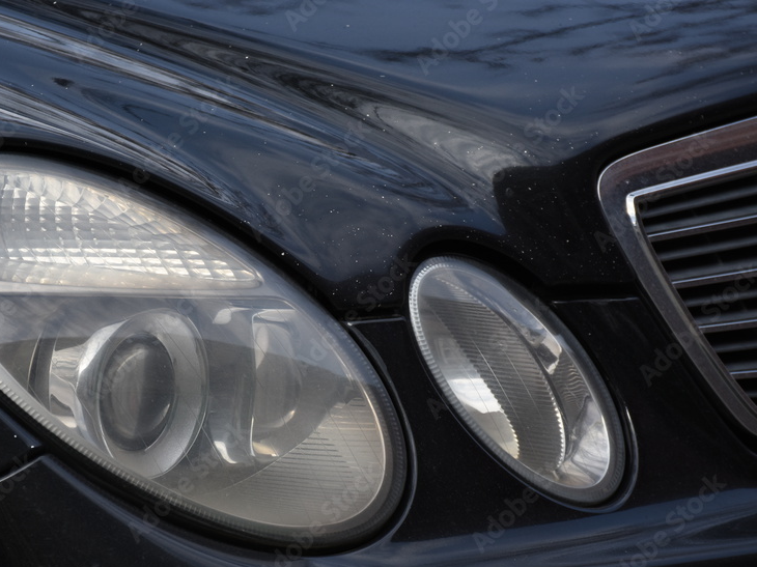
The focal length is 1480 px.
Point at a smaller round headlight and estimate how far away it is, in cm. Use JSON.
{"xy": [519, 379], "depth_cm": 95.4}
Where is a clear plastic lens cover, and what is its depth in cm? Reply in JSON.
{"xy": [156, 349], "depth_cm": 89.3}
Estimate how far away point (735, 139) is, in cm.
103.9
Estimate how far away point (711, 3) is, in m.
1.15
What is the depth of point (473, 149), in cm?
101.9
